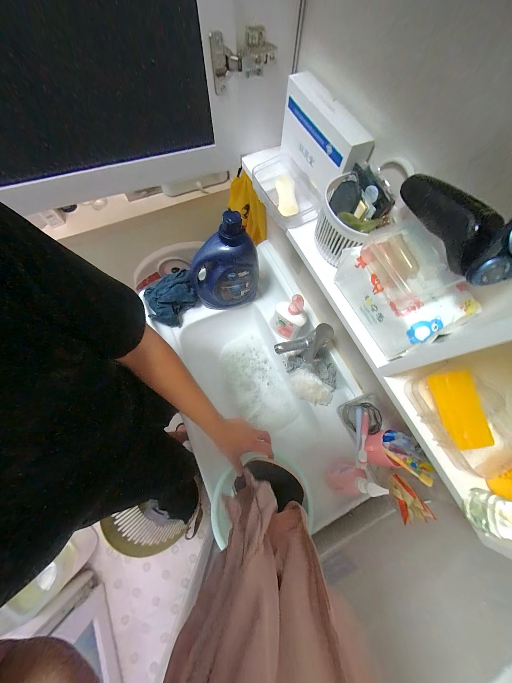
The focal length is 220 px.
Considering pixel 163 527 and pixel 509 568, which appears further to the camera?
pixel 163 527

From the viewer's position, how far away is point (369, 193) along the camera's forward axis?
300mm

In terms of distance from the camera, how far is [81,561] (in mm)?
991

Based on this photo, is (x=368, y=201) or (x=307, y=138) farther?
(x=307, y=138)

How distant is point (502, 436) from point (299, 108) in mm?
549

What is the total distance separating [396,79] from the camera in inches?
10.73

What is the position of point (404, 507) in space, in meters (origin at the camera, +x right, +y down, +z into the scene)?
(0.286, 0.320, 0.419)

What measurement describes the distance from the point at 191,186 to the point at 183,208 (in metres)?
0.167

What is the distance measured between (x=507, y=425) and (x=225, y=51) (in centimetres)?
61.5

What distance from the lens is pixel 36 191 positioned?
1.242 ft

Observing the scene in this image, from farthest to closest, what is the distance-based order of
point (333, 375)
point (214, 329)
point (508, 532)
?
point (214, 329) > point (333, 375) > point (508, 532)

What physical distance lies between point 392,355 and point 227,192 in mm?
840

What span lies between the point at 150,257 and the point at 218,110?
517mm

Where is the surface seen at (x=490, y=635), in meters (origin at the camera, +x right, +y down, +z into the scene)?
(0.273, 0.343, 0.254)

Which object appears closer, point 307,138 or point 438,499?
point 307,138

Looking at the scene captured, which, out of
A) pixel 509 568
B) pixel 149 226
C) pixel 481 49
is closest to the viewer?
pixel 481 49

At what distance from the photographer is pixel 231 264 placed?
54.7 centimetres

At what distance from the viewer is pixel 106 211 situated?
0.759 metres

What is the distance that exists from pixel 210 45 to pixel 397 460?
30.30 inches

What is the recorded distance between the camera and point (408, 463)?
0.466 m

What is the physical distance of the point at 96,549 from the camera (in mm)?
1095

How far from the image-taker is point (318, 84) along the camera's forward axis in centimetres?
30.6

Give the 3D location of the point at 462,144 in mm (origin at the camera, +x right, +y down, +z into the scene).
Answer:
(376, -359, 396)
